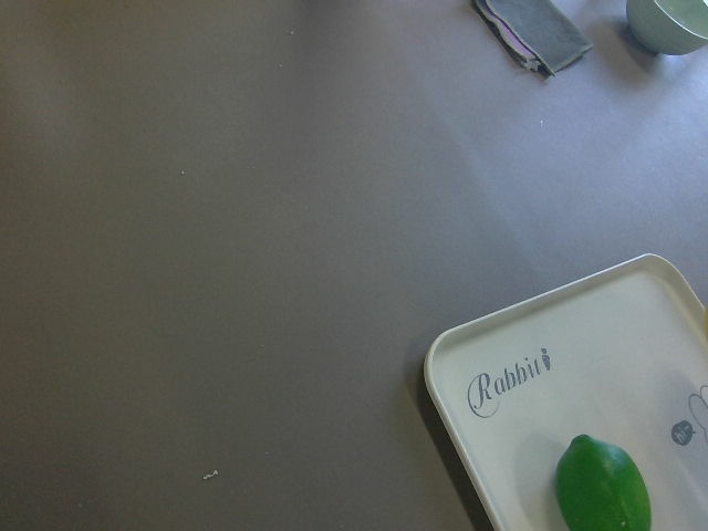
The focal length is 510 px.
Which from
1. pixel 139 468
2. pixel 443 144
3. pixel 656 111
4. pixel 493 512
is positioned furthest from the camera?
pixel 656 111

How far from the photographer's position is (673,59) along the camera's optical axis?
718 mm

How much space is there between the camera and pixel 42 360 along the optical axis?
10.46 inches

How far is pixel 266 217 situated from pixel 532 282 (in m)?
0.22

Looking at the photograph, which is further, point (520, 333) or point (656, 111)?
point (656, 111)

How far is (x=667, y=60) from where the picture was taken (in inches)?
27.89

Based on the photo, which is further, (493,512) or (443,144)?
(443,144)

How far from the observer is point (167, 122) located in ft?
1.18

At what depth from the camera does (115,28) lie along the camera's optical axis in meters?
0.38

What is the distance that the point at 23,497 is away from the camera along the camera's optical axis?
0.24m

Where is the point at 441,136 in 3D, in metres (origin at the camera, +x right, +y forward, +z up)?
(0.078, 0.460, 0.118)

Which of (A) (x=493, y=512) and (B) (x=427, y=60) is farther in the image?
(B) (x=427, y=60)

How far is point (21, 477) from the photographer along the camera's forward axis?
24.0 cm

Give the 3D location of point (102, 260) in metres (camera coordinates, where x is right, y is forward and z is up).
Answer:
(-0.147, 0.300, 0.005)

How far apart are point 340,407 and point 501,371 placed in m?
0.13

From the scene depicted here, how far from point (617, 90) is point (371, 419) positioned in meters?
0.53

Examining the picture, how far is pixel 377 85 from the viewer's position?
1.511ft

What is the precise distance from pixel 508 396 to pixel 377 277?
124 millimetres

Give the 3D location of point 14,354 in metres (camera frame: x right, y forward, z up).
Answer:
(-0.174, 0.262, -0.044)

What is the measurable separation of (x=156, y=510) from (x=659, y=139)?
2.077ft

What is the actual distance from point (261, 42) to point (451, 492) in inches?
14.69

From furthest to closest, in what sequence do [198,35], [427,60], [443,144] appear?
1. [427,60]
2. [443,144]
3. [198,35]

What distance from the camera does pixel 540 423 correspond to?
1.181ft
